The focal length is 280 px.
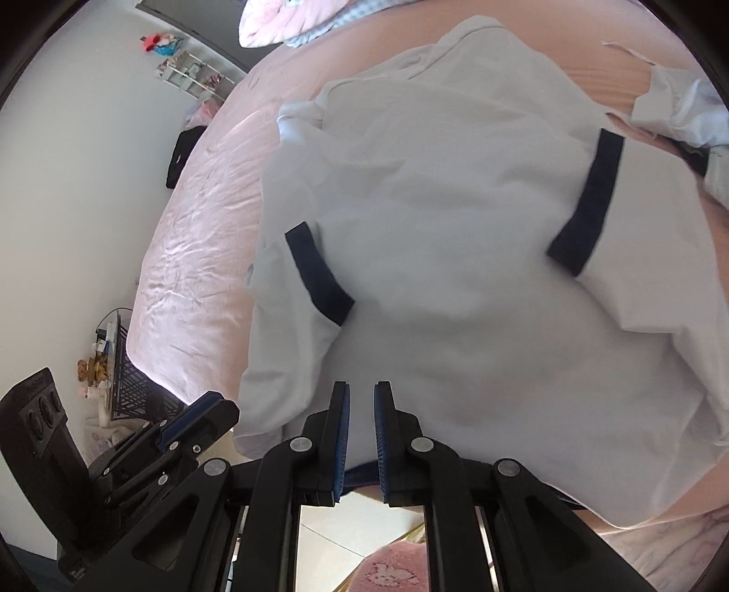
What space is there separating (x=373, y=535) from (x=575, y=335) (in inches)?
28.95

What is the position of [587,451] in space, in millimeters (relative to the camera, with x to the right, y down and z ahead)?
(92, 55, 78)

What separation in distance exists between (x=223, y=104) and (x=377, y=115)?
3.587 ft

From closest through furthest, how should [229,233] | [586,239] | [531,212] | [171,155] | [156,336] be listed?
1. [586,239]
2. [531,212]
3. [229,233]
4. [156,336]
5. [171,155]

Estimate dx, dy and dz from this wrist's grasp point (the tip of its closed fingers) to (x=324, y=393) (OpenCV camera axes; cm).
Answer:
(-2.6, 1.1, 4.0)

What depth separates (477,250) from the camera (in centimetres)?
12.8

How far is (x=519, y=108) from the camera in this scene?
137 millimetres

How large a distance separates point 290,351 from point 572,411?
15.8 cm

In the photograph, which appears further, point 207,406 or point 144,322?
point 144,322

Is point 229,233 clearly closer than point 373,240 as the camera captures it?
No

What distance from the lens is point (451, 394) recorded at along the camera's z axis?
125 millimetres

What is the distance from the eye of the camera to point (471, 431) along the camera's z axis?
115 mm

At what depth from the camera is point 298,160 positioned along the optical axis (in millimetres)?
245

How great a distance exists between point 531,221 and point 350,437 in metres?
0.151

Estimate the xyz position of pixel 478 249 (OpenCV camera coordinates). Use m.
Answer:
(0.056, -0.033, 0.128)

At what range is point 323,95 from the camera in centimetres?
26.4

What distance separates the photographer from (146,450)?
133 mm

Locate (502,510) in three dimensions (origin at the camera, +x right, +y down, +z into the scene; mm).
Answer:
(35, 49, 52)

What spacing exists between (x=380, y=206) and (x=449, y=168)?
5.5 cm

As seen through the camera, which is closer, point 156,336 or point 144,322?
point 156,336

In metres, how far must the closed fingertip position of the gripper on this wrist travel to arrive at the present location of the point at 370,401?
0.023

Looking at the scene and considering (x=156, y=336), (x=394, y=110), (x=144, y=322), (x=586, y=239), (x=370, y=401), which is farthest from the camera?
(x=144, y=322)

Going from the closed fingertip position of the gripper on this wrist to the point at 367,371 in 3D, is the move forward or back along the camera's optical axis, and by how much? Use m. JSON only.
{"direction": "forward", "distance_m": 0.024}

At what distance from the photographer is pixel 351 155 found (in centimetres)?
21.2

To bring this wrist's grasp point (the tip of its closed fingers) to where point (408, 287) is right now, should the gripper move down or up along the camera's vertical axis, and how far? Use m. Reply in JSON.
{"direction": "up", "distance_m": 0.052}

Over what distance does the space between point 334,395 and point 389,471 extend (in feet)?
0.139

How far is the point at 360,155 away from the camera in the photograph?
8.18 inches
